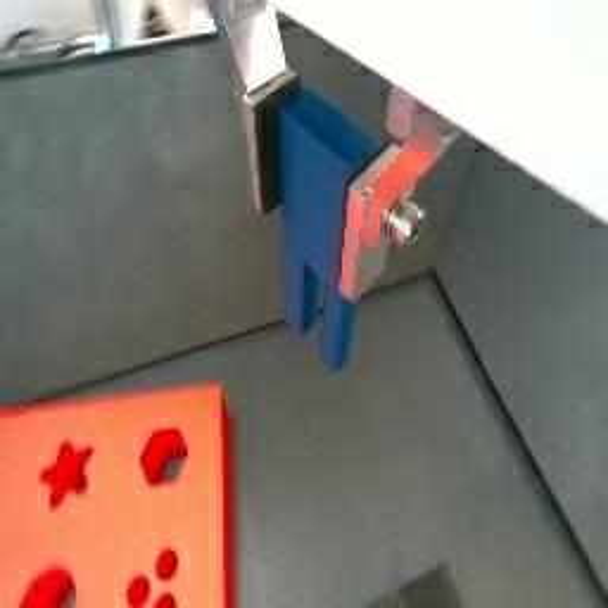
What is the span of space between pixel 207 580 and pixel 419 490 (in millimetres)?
183

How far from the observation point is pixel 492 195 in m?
0.392

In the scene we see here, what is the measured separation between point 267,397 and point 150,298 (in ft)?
0.433

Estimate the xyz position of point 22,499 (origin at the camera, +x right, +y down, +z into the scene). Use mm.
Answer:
(-196, 105, 262)

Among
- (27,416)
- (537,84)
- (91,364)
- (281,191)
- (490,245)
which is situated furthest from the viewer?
(490,245)

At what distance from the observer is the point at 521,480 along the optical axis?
1.067ft

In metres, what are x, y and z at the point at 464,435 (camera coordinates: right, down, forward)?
(0.156, 0.092, 0.343)

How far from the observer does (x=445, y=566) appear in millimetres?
261

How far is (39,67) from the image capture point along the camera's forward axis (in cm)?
30.9

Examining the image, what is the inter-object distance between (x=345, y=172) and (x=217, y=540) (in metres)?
0.216

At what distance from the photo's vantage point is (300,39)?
1.147 feet

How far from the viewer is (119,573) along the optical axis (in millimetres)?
243

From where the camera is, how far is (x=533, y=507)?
0.316 meters

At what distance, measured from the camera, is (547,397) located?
32.6 cm

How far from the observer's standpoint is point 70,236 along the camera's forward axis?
0.328 m

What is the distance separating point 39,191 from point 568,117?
14.71 inches

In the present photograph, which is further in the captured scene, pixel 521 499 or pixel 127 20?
pixel 127 20

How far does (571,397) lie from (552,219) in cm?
12.7

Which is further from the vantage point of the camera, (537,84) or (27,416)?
(27,416)

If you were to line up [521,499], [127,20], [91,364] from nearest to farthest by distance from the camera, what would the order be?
[521,499] → [91,364] → [127,20]

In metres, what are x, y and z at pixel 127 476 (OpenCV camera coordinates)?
(-0.125, 0.095, 0.271)

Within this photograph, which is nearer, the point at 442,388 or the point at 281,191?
the point at 281,191
